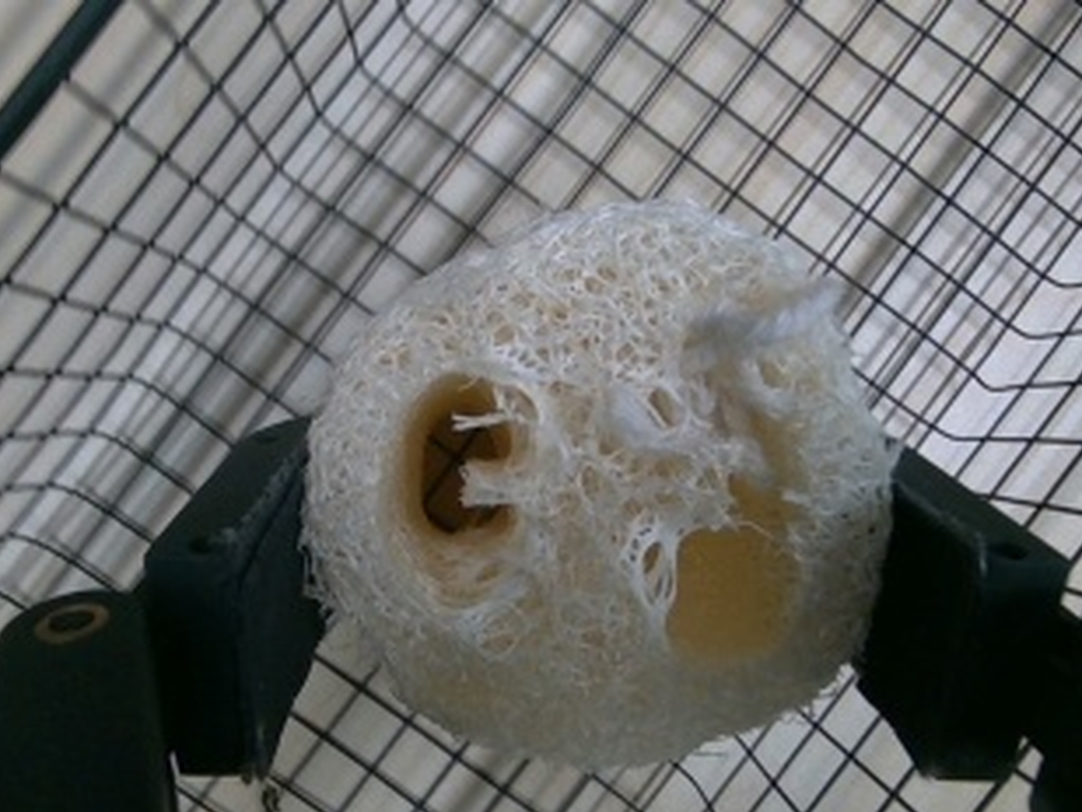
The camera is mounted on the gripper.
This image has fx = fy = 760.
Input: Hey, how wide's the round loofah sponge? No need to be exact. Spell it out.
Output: fifty-one millimetres
